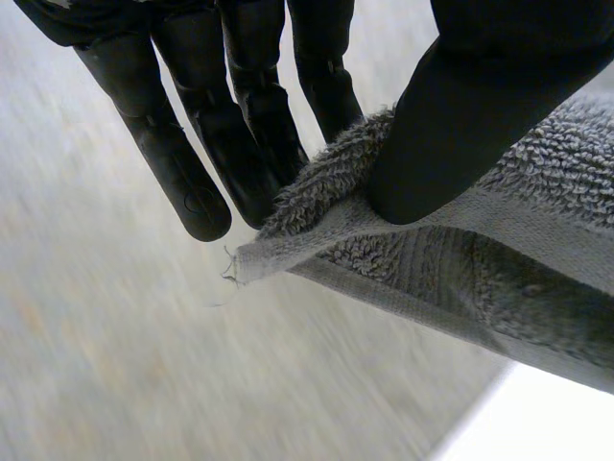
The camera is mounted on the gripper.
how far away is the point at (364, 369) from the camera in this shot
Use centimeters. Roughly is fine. 65 cm
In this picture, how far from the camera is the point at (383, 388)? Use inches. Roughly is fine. 26 in
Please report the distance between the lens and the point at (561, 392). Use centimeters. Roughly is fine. 56 cm
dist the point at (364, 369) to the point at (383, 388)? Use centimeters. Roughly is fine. 5 cm
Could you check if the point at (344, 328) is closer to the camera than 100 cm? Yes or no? yes
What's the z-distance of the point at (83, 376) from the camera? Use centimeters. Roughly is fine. 55 cm
